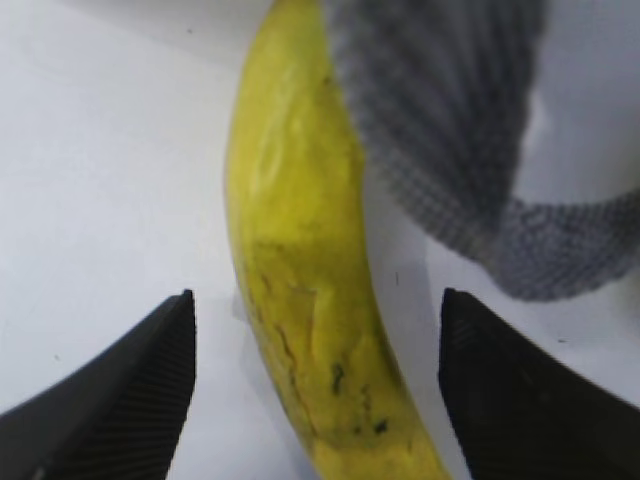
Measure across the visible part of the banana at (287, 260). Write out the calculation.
Actual size ~ 3.2 cm
Opposite edges: (237, 274), (364, 239)
Size in pixels = sqrt((364 - 237)**2 + (274 - 239)**2) = 132 px
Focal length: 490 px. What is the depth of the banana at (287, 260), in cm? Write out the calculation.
Distance from the camera = focal length * actual size / size in pixels = 490 * 3.2 / 132 = 11.9 cm
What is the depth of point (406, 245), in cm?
16.2
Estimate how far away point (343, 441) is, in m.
0.13
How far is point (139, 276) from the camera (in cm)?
15.2
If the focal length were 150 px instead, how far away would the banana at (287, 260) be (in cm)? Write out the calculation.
Distance from the camera = focal length * actual size / size in pixels = 150 * 3.2 / 132 = 3.6 cm
